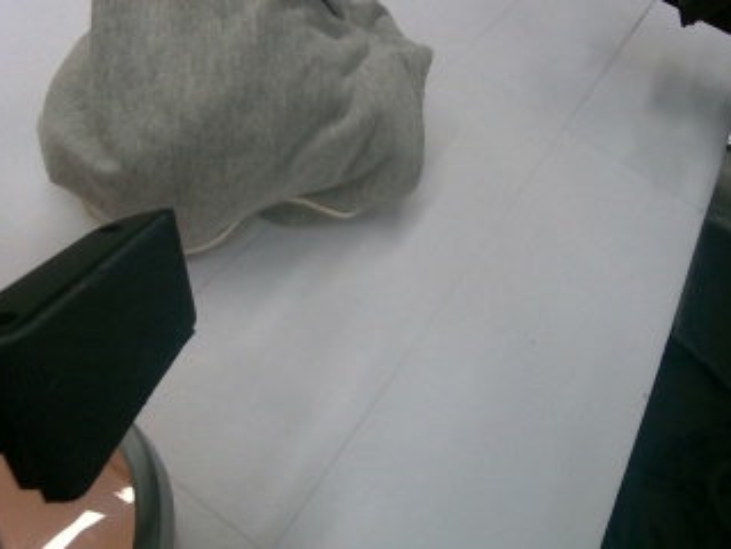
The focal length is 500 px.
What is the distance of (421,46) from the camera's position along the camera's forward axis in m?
0.236

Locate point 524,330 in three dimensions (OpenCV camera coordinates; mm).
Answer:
(79, 28, 242)

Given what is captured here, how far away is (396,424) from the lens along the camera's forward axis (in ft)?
0.685

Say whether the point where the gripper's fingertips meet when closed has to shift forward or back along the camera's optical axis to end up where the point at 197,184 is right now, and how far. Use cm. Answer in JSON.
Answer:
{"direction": "forward", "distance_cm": 8.2}

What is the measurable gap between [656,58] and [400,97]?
305 mm

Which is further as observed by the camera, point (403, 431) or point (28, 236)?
point (28, 236)

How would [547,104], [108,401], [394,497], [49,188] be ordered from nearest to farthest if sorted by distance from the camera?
[108,401] < [394,497] < [49,188] < [547,104]

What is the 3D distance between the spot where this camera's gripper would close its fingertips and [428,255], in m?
0.151

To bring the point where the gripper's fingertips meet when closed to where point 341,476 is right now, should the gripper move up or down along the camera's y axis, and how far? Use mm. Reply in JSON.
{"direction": "down", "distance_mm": 84}

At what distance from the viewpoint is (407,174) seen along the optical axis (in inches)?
9.37

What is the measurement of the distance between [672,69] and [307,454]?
0.416m

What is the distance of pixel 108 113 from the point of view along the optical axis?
17.4 centimetres

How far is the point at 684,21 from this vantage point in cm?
34.2

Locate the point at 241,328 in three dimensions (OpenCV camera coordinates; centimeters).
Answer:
(-5.4, 2.4, 22.2)

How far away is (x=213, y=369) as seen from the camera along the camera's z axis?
21.1 cm

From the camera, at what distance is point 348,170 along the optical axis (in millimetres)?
228

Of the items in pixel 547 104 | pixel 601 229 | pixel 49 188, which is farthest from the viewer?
pixel 547 104

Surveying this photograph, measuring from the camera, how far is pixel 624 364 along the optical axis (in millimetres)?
240

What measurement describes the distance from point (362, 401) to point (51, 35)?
27.6cm

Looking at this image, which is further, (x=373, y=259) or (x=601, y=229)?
(x=601, y=229)

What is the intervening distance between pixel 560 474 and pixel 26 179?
279 millimetres

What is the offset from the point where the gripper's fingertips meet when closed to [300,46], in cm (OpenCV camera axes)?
(-3.7, -8.1, 8.1)

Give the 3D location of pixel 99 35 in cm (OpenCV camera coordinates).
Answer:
(-8.7, -7.8, 16.9)

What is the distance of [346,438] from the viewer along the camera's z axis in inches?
8.00

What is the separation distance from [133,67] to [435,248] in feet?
0.508

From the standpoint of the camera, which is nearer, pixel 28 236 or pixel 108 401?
pixel 108 401

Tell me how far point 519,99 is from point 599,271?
0.462 ft
